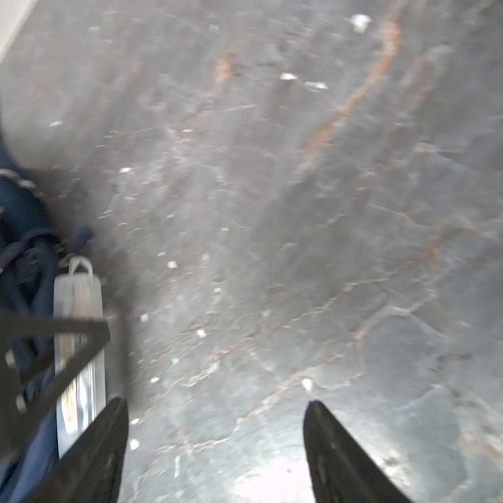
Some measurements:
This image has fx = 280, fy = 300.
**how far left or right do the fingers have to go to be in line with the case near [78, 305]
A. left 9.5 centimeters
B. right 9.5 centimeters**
A

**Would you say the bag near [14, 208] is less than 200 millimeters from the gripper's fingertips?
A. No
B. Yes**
A

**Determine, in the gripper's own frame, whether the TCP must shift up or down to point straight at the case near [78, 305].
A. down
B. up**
A

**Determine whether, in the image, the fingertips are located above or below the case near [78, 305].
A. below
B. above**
A

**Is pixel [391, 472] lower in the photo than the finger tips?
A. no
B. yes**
B

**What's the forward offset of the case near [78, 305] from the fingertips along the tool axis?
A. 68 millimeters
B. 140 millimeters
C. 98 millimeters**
C

